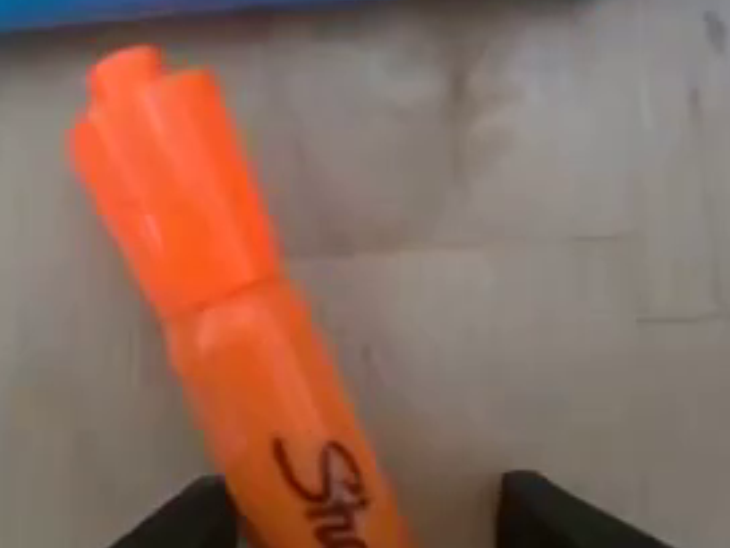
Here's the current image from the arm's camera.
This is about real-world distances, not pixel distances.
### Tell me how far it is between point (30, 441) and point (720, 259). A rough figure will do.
~8 cm

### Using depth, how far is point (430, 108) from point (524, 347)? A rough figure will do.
~3 cm

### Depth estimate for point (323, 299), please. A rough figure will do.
~10 cm

